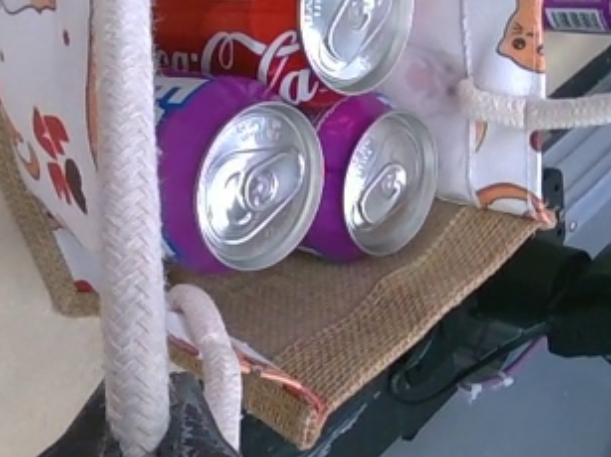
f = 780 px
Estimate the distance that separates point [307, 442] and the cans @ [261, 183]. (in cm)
8 centimetres
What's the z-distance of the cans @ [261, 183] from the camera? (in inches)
10 inches
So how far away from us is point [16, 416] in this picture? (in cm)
33 centimetres
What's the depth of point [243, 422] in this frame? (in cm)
43 centimetres
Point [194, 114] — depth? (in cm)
23 centimetres
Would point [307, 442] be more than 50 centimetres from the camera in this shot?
No
